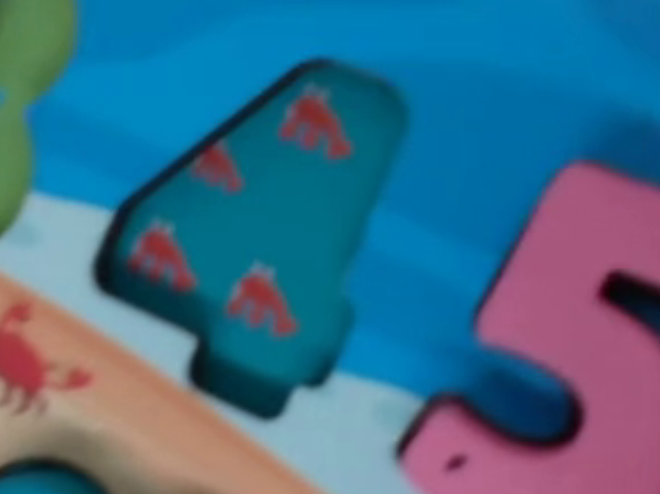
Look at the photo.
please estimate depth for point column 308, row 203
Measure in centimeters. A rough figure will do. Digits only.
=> 16
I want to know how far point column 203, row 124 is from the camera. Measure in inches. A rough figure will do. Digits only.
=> 6
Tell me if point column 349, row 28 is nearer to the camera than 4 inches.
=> Nope.
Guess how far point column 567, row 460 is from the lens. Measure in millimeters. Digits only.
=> 147
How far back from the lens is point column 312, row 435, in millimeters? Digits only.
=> 158
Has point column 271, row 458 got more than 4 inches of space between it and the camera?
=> Yep.
